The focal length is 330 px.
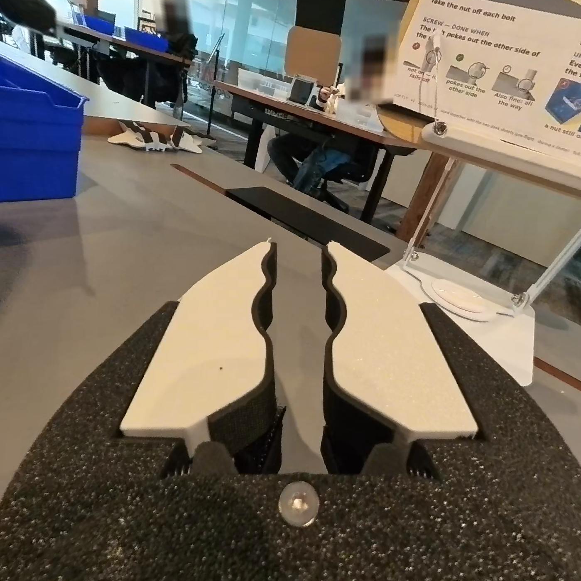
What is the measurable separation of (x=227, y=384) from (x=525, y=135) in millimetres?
349

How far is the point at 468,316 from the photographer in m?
0.349

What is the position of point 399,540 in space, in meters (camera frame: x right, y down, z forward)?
(0.015, 0.033, 0.046)

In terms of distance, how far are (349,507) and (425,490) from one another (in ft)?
0.038

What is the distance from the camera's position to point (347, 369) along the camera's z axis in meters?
0.074

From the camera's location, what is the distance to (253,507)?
50mm

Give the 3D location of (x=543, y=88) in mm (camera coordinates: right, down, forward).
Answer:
(222, -177, 278)

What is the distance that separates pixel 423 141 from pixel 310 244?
172mm

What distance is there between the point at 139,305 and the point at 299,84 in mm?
2056

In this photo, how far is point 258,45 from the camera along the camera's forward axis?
14.522ft

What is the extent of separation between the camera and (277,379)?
0.725ft

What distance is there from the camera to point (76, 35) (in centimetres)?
285.7

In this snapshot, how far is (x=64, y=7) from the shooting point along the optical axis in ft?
13.677

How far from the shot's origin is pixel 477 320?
35.4 centimetres

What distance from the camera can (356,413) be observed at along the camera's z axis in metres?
0.068

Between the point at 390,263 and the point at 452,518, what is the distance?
41.4 centimetres

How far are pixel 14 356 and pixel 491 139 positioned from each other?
1.263 ft

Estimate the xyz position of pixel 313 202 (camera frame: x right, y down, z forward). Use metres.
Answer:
(0.042, -0.159, 0.591)
